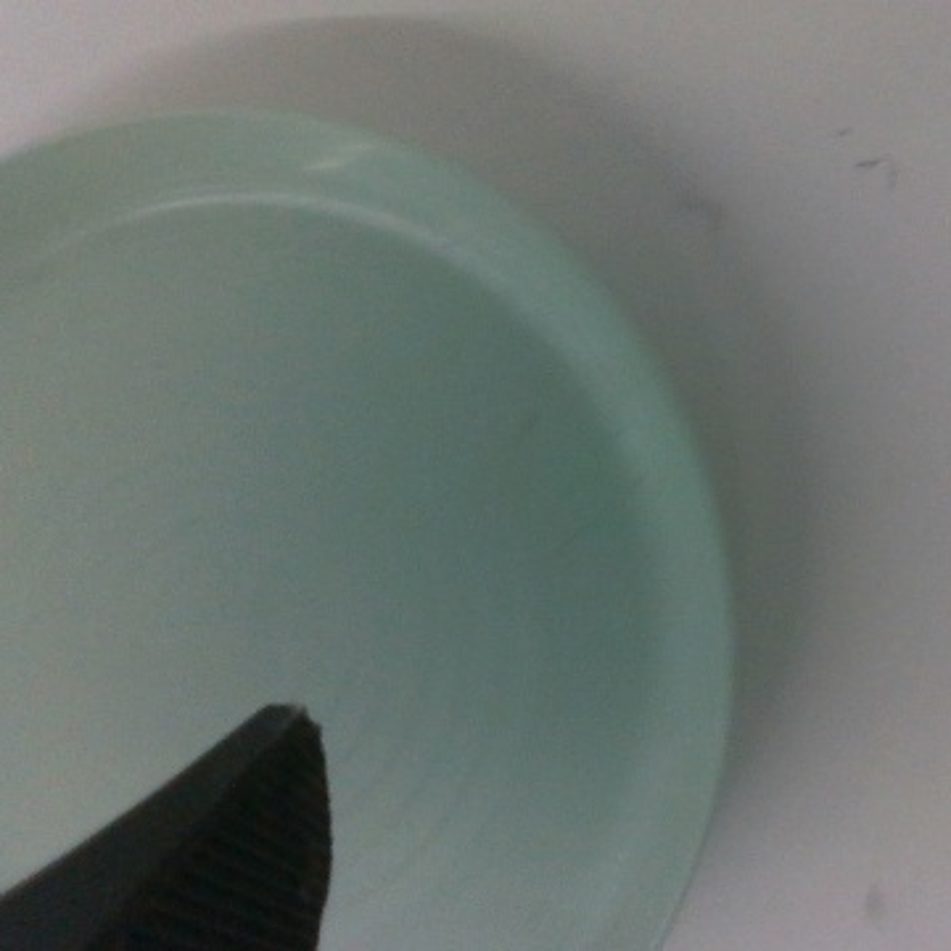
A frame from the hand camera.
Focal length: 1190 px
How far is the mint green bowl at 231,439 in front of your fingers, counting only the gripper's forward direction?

11.3 centimetres

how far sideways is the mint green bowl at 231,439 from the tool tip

8.0 centimetres left

